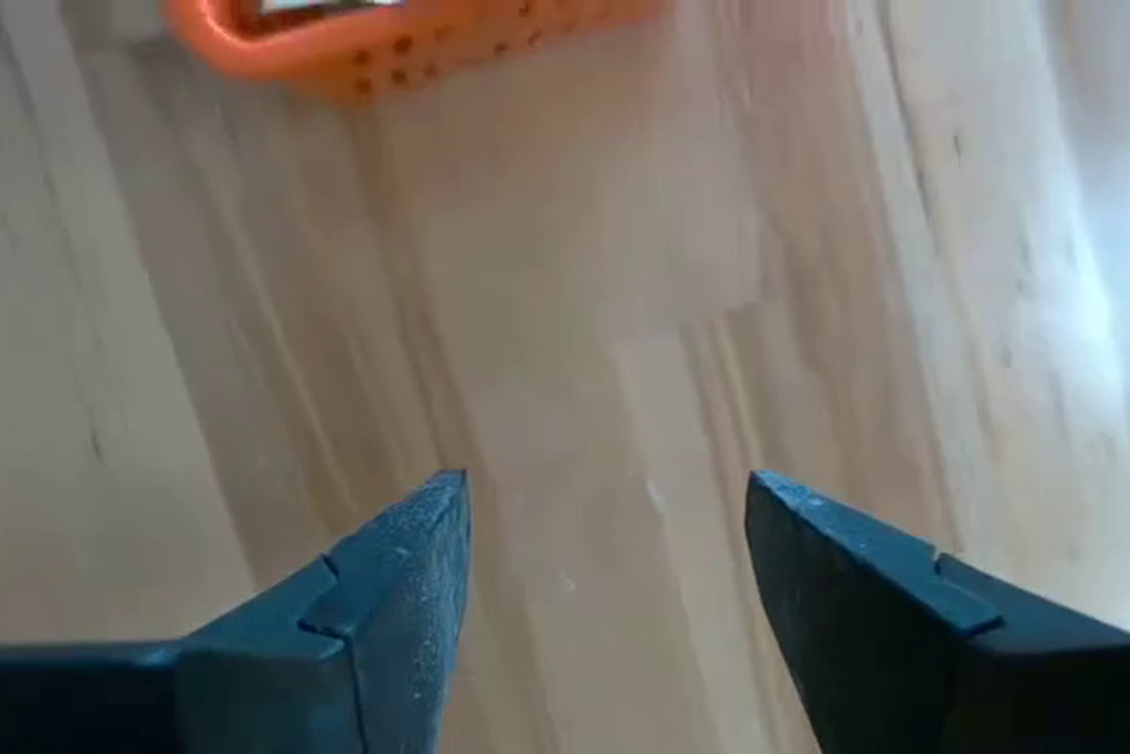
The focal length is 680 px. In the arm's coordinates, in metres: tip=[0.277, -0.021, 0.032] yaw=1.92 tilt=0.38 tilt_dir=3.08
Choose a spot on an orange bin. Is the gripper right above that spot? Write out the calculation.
Orange bin: pixel (455, 34)
Going straight down, the gripper lands at: (568, 459)
Error right in the image ≈ -0.026 m
Error up in the image ≈ 0.078 m
Image right, in the arm's axes = (cos(yaw), sin(yaw)) = (cos(1.92), sin(1.92)) = (-0.342, 0.940)
Image up, in the arm's axes = (-sin(yaw), cos(yaw)) = (-0.940, -0.342)
Move = error right × image right + error up × image up = -0.026 × (-0.342, 0.940) + 0.078 × (-0.940, -0.342) = (-0.064, -0.051) m
Goal = tip + move = (0.277, -0.021) + (-0.064, -0.051) = (0.213, -0.072) m
Distance to move = √((-0.064)² + (-0.051)²) = 0.082 m
Lined up (within 0.02 m)? 0.082 ≥ 0.02, so no
